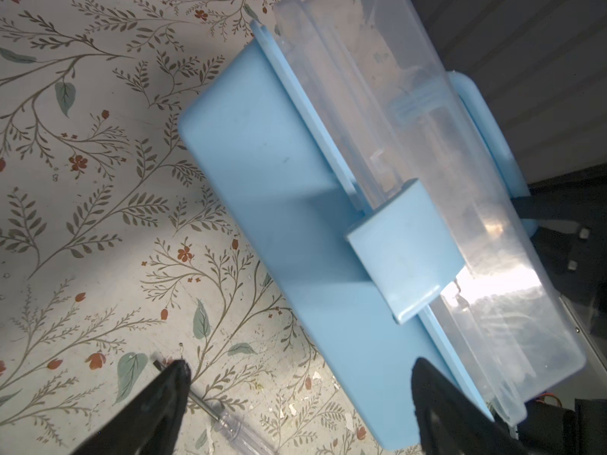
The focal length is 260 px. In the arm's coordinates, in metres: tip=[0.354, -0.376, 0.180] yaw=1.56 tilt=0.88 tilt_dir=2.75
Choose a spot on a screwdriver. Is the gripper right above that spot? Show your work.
Screwdriver: at (243, 440)
Spot straight below the gripper: (222, 344)
Gap right in the picture ≈ 0.025 m
Gap up in the picture ≈ -0.074 m
Picture right, in the arm's axes = (cos(yaw), sin(yaw)) = (cos(1.56), sin(1.56)) = (0.011, 1.000)
Picture up, in the arm's axes = (-sin(yaw), cos(yaw)) = (-1.000, 0.011)
Move = gap right · picture right + gap up · picture up = 0.025 · (0.011, 1.000) + (-0.074) · (-1.000, 0.011) = (0.074, 0.024) m
New position = tip + move = (0.354, -0.376) + (0.074, 0.024) = (0.428, -0.352) m
Length of the move = √(0.074² + 0.024²) = 0.078 m
Lined up (within 0.02 m)? 0.078 ≥ 0.02, so no
